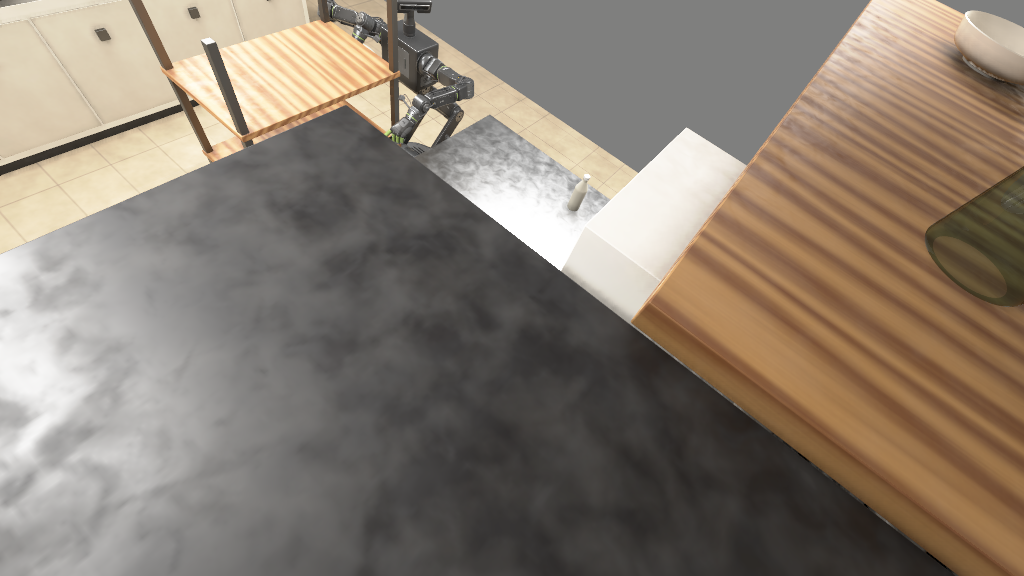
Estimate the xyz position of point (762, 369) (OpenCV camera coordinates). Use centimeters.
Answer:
(21.2, 6.9, 35.8)

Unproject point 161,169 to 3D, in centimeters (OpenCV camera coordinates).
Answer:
(-238.9, -80.8, 287.7)

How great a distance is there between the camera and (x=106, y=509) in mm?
253

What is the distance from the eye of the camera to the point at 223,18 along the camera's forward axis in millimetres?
3009

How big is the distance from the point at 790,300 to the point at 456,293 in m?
0.321

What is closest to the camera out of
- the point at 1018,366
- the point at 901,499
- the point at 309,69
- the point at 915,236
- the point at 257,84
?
the point at 901,499

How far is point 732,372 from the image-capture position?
1.179ft

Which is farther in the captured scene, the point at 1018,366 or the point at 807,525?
the point at 1018,366

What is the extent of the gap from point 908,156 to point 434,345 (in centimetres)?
73.4

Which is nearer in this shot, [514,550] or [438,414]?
[514,550]

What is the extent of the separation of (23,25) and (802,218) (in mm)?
3741

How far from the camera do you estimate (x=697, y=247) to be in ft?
1.382

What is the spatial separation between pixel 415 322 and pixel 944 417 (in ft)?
1.540

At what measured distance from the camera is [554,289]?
407 millimetres

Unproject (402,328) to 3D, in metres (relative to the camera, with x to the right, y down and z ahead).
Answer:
(-0.092, 0.034, 0.354)

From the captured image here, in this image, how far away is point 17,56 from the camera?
7.700 ft

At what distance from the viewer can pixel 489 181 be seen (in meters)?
2.193

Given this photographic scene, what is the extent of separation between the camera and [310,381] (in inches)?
12.45

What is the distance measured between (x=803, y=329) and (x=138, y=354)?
54.5 centimetres

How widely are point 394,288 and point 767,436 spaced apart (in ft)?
1.156

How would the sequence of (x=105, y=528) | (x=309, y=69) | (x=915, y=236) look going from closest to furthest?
(x=105, y=528) → (x=915, y=236) → (x=309, y=69)

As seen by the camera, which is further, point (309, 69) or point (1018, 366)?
point (309, 69)

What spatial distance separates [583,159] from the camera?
386.2 centimetres
